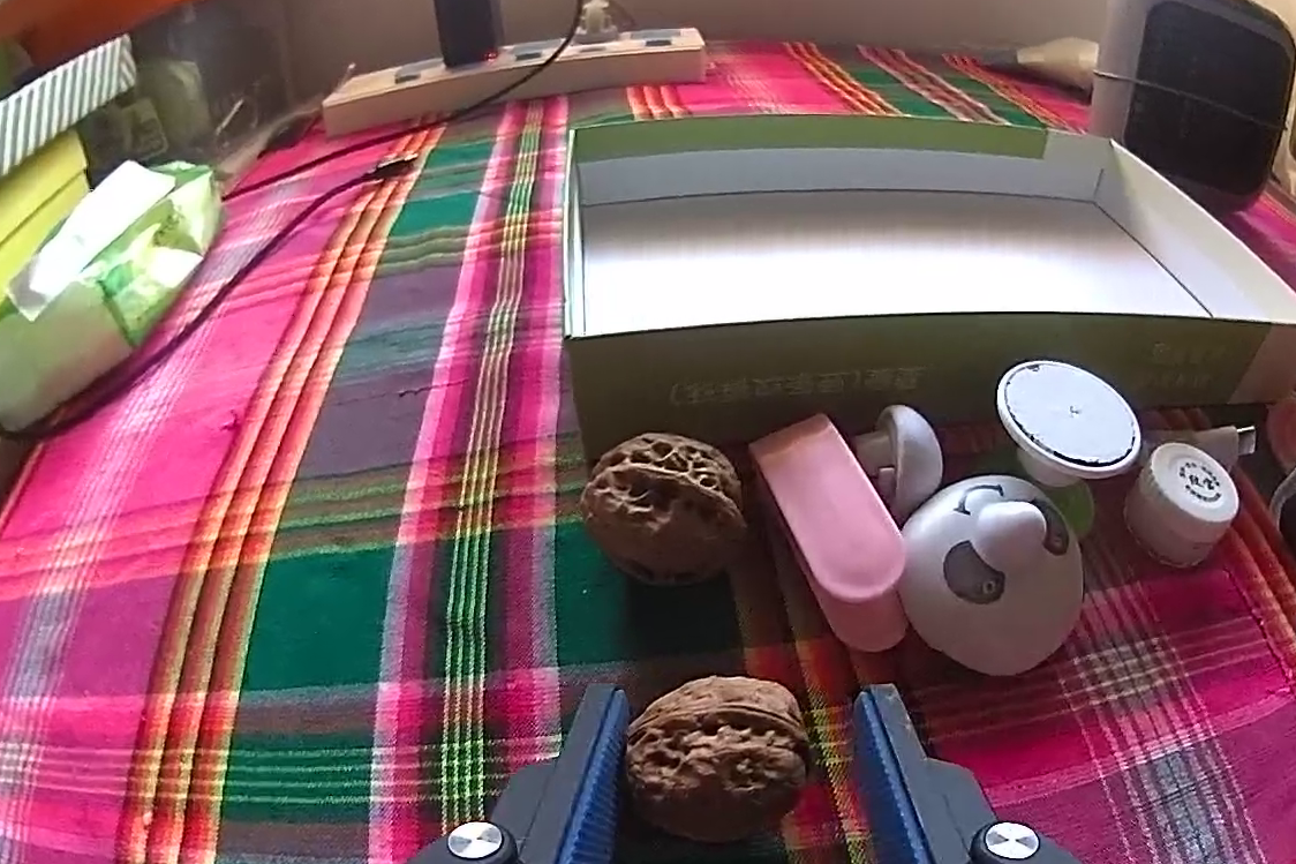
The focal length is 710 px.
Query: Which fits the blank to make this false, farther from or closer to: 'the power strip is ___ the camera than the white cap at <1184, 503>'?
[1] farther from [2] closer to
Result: [2] closer to
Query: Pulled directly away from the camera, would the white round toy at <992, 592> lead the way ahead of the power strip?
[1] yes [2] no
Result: [2] no
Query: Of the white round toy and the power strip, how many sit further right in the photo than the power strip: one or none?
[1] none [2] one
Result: [2] one
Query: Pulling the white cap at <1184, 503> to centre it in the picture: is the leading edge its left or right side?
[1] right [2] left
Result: [2] left
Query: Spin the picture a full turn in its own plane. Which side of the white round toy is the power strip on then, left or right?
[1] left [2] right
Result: [1] left
